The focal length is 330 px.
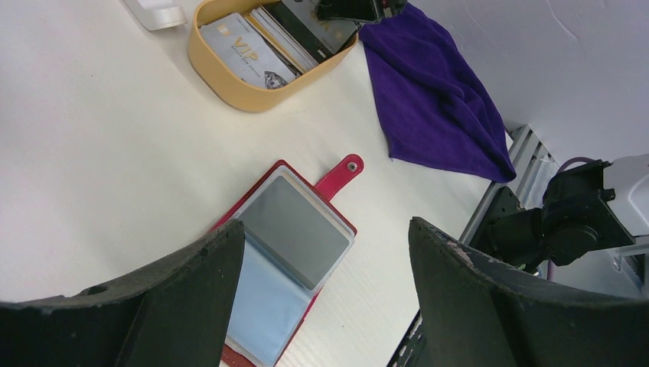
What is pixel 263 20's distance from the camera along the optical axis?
0.333 meters

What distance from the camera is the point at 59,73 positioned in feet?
0.797

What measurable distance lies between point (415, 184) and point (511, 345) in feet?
1.130

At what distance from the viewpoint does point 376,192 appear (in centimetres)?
36.4

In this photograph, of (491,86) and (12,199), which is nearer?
(12,199)

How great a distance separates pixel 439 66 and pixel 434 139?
0.132 m

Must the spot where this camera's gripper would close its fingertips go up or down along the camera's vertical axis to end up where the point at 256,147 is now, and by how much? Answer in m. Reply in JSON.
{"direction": "up", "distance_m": 0.053}

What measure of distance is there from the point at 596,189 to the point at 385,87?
0.255 m

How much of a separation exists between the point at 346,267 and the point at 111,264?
0.187 m

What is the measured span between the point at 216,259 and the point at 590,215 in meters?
0.355

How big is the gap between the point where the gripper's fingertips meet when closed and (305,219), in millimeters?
134

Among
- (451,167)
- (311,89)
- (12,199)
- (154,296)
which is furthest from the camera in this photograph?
(451,167)

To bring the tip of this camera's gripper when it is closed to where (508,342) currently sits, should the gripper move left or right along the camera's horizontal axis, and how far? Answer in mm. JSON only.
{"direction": "right", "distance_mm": 38}

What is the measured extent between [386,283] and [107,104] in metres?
0.288

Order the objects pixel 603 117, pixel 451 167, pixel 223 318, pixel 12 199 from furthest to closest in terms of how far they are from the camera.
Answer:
pixel 603 117, pixel 451 167, pixel 12 199, pixel 223 318

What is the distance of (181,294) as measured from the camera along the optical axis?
85 millimetres

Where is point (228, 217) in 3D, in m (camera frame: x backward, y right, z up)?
(-0.268, -0.082, -0.027)

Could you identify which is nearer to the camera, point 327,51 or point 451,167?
point 327,51

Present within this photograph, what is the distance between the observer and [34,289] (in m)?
0.194

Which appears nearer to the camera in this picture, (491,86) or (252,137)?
(252,137)

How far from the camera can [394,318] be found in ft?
1.040

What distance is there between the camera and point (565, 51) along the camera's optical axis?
534 millimetres

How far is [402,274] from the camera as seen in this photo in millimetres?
341

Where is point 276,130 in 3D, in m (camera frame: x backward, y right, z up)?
(-0.325, -0.052, 0.053)

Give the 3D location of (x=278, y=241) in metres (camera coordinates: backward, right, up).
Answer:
(-0.268, -0.042, -0.046)

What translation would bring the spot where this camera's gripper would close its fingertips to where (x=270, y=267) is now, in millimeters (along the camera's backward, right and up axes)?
(-112, -45, -47)

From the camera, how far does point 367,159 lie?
0.375 metres
